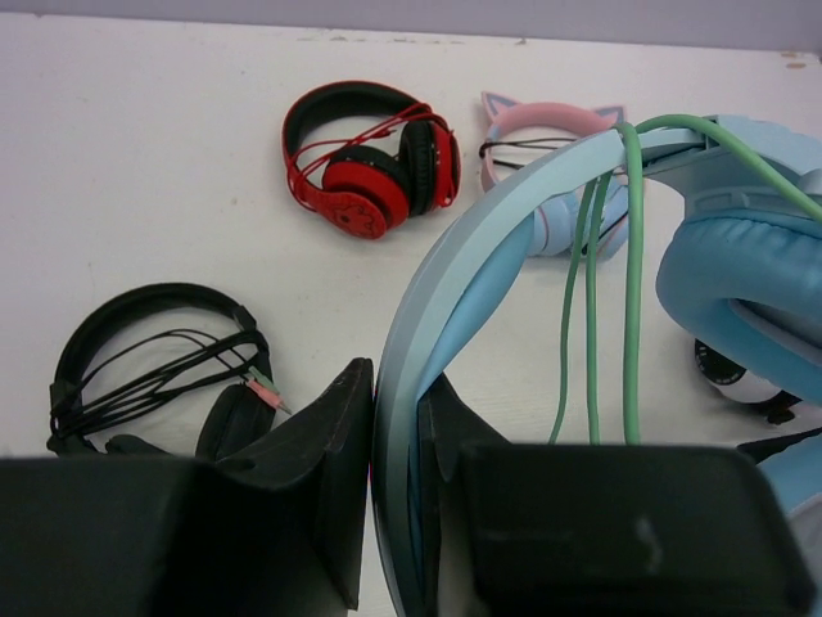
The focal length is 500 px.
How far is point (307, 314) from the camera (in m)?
0.468
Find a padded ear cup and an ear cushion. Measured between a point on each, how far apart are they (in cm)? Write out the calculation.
Padded ear cup: at (364, 170), depth ≈ 43.3 cm
Ear cushion: at (418, 154), depth ≈ 45.0 cm
Offset across the image ≈ 5.0 cm
Depth offset = 45.0 − 43.3 = 1.7 cm
Total distance = √(offset across the image² + depth offset²) = √(5.0² + 1.7²) = 5.3 cm
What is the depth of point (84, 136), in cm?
49.9
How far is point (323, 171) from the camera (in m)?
0.490
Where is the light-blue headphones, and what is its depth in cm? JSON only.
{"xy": [740, 270], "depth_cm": 15.2}
